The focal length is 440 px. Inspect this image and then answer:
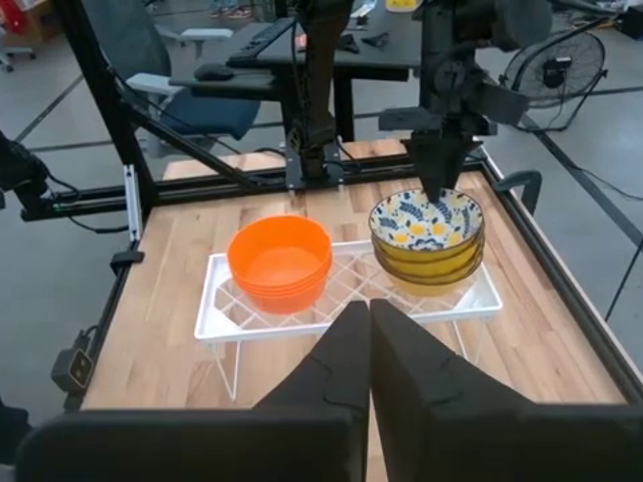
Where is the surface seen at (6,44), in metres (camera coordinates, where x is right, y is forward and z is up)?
(-3.207, 4.458, 1.997)

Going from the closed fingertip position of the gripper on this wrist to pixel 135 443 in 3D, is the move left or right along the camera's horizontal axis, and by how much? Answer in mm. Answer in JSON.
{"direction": "left", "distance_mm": 28}

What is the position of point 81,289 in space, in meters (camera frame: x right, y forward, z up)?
(-1.084, 1.971, -0.221)

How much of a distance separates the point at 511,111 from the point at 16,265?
94.82 inches

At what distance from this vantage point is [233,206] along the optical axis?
91.6cm

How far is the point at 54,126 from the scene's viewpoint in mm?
3284

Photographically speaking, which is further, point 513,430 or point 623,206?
point 623,206

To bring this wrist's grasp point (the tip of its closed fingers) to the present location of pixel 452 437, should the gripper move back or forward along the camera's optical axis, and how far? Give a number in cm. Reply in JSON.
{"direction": "back", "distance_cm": 5.5}

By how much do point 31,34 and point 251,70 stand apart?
4556 millimetres

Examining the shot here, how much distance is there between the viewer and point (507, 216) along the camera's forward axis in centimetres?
82.4

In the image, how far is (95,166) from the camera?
2776 mm

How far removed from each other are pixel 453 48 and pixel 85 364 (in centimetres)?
63.0

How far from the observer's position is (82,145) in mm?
3011

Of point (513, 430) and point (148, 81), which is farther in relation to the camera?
point (148, 81)

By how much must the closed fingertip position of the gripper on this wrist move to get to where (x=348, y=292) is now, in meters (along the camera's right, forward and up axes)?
(0.021, 0.421, -0.044)

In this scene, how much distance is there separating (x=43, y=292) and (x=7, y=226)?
27.63 inches

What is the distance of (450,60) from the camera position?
1.456 feet

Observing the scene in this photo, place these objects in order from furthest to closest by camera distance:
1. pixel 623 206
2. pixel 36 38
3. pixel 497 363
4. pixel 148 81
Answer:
pixel 36 38 → pixel 623 206 → pixel 148 81 → pixel 497 363

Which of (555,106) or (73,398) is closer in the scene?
(73,398)

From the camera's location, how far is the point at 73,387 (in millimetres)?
599

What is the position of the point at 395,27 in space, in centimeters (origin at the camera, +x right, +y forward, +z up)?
(22.2, 128.6, 63.5)

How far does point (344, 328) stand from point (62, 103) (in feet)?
14.037

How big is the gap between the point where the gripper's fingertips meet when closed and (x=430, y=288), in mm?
368

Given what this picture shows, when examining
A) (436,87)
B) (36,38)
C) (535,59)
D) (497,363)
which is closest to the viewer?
(436,87)

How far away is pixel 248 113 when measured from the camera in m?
1.816

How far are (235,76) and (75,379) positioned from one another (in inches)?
35.77

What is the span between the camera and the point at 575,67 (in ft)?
8.376
